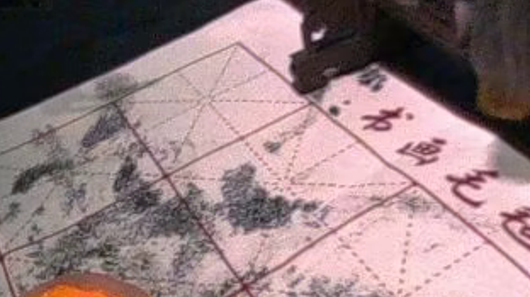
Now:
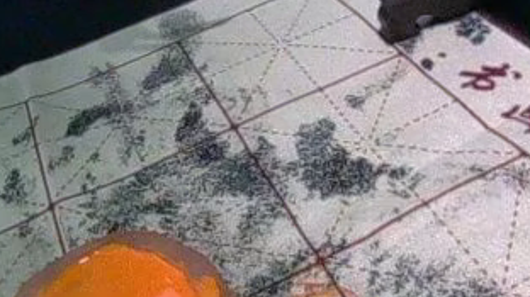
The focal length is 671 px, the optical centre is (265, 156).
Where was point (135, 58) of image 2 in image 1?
[73, 119]
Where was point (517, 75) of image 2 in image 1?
[409, 116]
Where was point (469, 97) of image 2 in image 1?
[370, 137]
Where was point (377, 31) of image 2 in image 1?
[291, 84]
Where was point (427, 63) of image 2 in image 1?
[334, 110]
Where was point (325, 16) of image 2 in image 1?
[244, 72]
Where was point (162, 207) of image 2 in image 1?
[103, 251]
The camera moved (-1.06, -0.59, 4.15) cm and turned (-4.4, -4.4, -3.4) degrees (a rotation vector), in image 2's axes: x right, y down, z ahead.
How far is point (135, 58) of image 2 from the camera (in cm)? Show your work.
Same point in image 1: (73, 119)
Lens distortion: small
With the camera's turn undone = (73, 119) rotated by (4.4, 4.4, 3.4) degrees = (130, 58)
Shift in x = 130 - 135 = -5 px, too small to triangulate
Depth by eye ≈ 41.1 cm
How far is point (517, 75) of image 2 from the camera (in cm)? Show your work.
Same point in image 1: (409, 116)
Lens distortion: small
With the camera's turn undone = (409, 116) rotated by (4.4, 4.4, 3.4) degrees = (469, 73)
Shift in x = 469 - 517 = -48 px
Pixels from centre = 469 - 265 = 204 px
Depth = (focal length · move right - pixels from centre · move ahead) / shift = (671 · (-1.06) - 204 · 4.15) / (-48) = (-711.26 - 846.6) / (-48) = -1557.86 / (-48) = 32.5 cm
